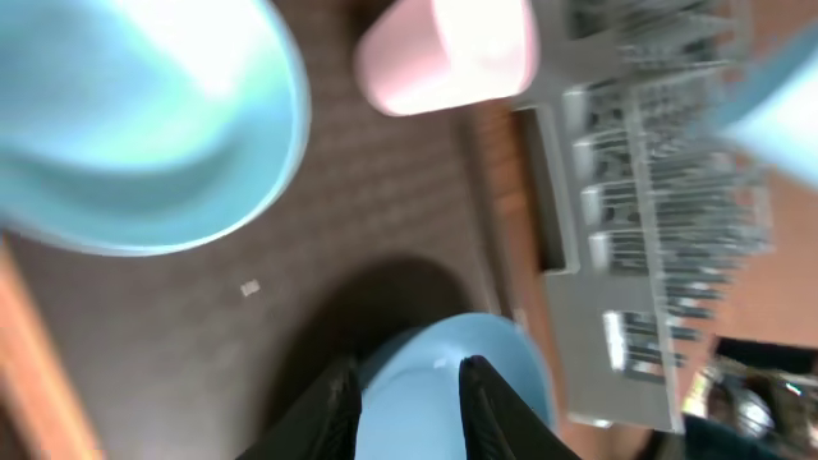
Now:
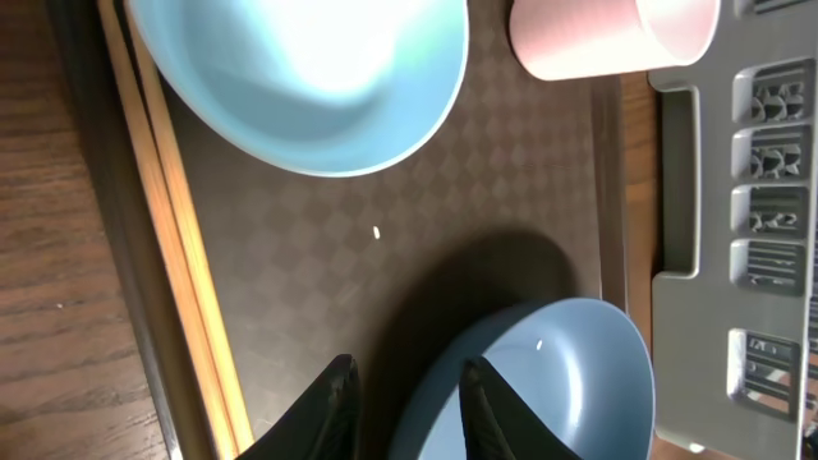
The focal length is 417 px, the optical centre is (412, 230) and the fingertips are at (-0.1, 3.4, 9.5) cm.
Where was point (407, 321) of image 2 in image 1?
[298, 367]
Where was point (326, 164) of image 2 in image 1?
[183, 233]
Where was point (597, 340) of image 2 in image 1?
[487, 348]
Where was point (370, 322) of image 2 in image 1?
[258, 377]
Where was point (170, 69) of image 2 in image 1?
out of view
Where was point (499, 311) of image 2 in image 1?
[391, 337]
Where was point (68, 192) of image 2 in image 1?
out of view
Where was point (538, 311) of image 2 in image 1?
[423, 332]
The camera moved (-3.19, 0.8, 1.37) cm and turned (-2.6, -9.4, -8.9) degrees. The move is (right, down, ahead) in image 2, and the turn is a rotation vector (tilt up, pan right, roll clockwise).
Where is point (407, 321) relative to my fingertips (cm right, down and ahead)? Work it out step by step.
In image 1: (298, 367)
Lens distortion: small
Without the rotation = (298, 367) rotated by (2.6, 9.4, 8.9) degrees = (352, 329)
Parallax in x = 352 - 407 = -55 px
Pixels from centre = 352 - 412 = -60 px
Depth = (focal length * move right - pixels from centre * move ahead) / parallax = (417 * (-3.19) - (-60) * 1.37) / (-55) = (-1330.23 - (-82.2)) / (-55) = -1248.03 / (-55) = 22.7 cm
Right of the camera = (x - centre x) * depth / focal length = (407 - 412) * 22.7 / 417 = -0.3 cm
Down from the camera = (y - centre y) * depth / focal length = (321 - 230) * 22.7 / 417 = 5.0 cm
From the fingertips = (right, down, depth) - fingertips = (-0.3, 5.0, 22.7) - (-0.1, 3.4, 9.5) = (-0.2, 1.6, 13.2) cm
Between the fingers? no
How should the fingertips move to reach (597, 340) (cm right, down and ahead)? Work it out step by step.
In image 1: (487, 348)
Lens distortion: small
Without the rotation = (487, 348) rotated by (2.6, 9.4, 8.9) degrees = (540, 348)
Parallax in x = 540 - 597 = -57 px
Pixels from centre = 540 - 412 = 128 px
Depth = (focal length * move right - pixels from centre * move ahead) / parallax = (417 * (-3.19) - 128 * 1.37) / (-57) = (-1330.23 - 175.36) / (-57) = -1505.59 / (-57) = 26.4 cm
Right of the camera = (x - centre x) * depth / focal length = (597 - 412) * 26.4 / 417 = 11.7 cm
Down from the camera = (y - centre y) * depth / focal length = (340 - 230) * 26.4 / 417 = 7.0 cm
From the fingertips = (right, down, depth) - fingertips = (11.7, 7.0, 26.4) - (-0.1, 3.4, 9.5) = (11.8, 3.6, 16.9) cm
Between the fingers? no
